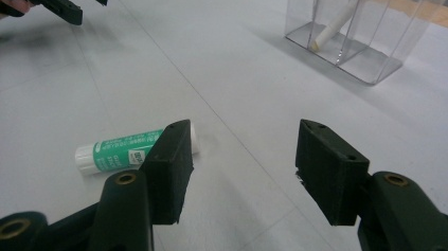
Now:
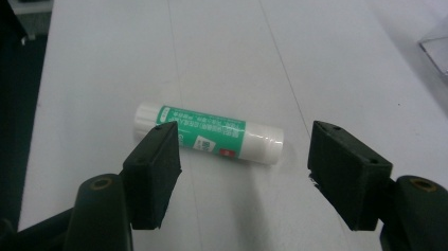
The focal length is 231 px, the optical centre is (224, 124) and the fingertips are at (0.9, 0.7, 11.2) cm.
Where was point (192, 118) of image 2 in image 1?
[121, 140]
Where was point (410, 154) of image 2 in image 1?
[303, 106]
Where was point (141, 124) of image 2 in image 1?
[82, 159]
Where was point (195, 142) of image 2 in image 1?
[129, 157]
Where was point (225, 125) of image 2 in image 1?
[147, 135]
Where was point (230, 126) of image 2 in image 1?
[151, 134]
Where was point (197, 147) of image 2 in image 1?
[133, 161]
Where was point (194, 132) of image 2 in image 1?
[125, 149]
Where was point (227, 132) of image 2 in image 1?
[150, 139]
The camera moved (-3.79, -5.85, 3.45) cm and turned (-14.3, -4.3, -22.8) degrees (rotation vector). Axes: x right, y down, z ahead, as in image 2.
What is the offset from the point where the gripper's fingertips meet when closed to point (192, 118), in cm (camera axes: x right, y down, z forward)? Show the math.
Same point in image 1: (121, 140)
Lens distortion: small
Without the rotation = (121, 140) rotated by (14.3, 4.3, 22.8) degrees = (151, 45)
Shift in y = 45 - 118 = -73 px
Pixels from centre = 45 - 124 = -79 px
Depth = (focal length * move down - pixels from centre * move ahead) / shift = (231 * (-5.85) - (-79) * 3.45) / (-73) = (-1351.35 - (-272.55)) / (-73) = -1078.8 / (-73) = 14.8 cm
Right of the camera = (x - centre x) * depth / focal length = (192 - 224) * 14.8 / 231 = -2.1 cm
Down from the camera = (y - centre y) * depth / focal length = (118 - 124) * 14.8 / 231 = -0.4 cm
From the fingertips = (right, down, depth) - fingertips = (-2.1, -0.4, 14.8) - (0.9, 0.7, 11.2) = (-3.0, -1.1, 3.6) cm
Is that point where the fingertips would close? no
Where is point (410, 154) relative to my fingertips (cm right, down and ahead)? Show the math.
Same point in image 1: (303, 106)
Lens distortion: small
Without the rotation = (303, 106) rotated by (14.3, 4.3, 22.8) degrees = (338, 84)
Shift in x = 338 - 410 = -72 px
Pixels from centre = 338 - 224 = 114 px
Depth = (focal length * move right - pixels from centre * move ahead) / shift = (231 * (-3.79) - 114 * 3.45) / (-72) = (-875.49 - 393.3) / (-72) = -1268.79 / (-72) = 17.6 cm
Right of the camera ~ 14.4 cm
Down from the camera ~ 2.3 cm
From the fingertips = (right, down, depth) - fingertips = (14.4, 2.3, 17.6) - (0.9, 0.7, 11.2) = (13.5, 1.6, 6.4) cm
Is that point where the fingertips would close? no
